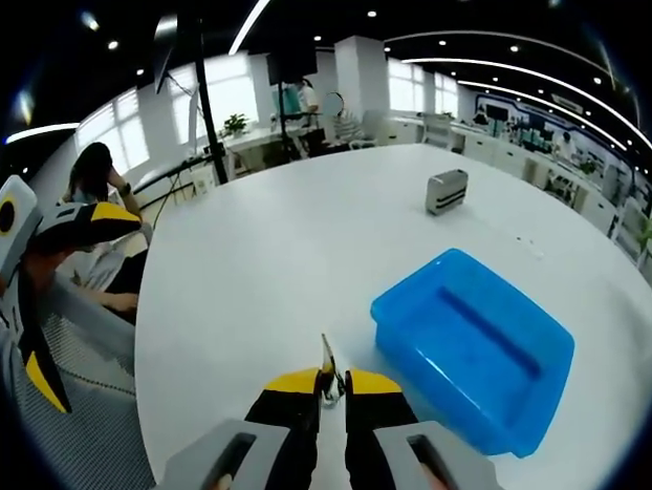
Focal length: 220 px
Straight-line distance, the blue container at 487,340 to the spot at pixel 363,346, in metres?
0.126
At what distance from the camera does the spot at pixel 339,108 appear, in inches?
73.6
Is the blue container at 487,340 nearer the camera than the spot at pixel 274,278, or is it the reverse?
blue container at 487,340
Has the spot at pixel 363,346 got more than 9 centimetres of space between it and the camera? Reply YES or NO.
YES
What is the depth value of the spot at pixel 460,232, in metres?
0.310
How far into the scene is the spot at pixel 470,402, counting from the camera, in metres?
0.084
